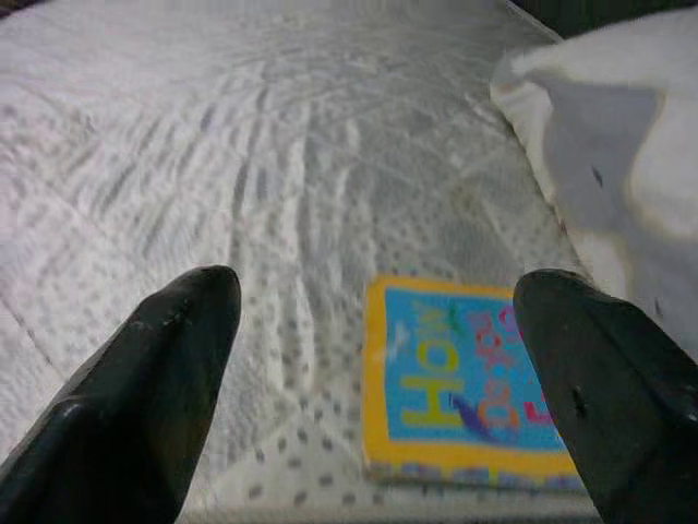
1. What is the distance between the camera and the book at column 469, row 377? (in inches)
Looks like 13 in.
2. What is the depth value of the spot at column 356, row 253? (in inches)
Somewhere near 17 in.
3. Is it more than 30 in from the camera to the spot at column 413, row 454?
No
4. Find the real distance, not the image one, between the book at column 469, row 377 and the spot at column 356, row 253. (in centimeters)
My estimate is 16 cm.
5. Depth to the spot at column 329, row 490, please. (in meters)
0.27 m or so.
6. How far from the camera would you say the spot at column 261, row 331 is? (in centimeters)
Close to 36 cm.
